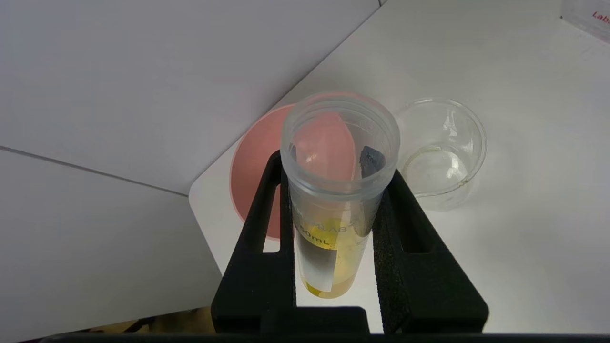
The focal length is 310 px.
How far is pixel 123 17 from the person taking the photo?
0.850 ft

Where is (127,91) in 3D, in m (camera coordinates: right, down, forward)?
(-0.176, -0.078, 0.309)

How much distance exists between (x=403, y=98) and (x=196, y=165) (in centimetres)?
29.9

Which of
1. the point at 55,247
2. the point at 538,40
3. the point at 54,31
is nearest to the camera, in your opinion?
the point at 54,31

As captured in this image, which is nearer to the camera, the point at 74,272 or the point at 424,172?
the point at 424,172

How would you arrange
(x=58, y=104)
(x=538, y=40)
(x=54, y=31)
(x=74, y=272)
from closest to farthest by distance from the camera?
(x=54, y=31) → (x=58, y=104) → (x=538, y=40) → (x=74, y=272)

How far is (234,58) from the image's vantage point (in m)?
0.351

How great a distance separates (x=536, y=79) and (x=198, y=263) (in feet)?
2.221

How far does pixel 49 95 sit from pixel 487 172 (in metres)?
0.423

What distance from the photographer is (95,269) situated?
0.489 meters

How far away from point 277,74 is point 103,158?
233 mm

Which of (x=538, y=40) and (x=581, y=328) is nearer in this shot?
(x=581, y=328)

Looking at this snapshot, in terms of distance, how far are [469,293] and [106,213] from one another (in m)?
0.460

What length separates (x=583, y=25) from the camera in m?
0.306

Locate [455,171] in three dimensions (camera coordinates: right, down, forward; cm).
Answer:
(16.3, 0.3, 32.4)

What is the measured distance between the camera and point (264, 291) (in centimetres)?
6.9

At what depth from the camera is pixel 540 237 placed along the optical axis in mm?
281

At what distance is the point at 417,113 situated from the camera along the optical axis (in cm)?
27.4

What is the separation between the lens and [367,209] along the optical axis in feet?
0.325

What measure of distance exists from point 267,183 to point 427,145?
28.1cm

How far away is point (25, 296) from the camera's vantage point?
43.6 cm

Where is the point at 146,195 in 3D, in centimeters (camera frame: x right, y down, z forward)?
(-22.0, 3.7, 43.4)
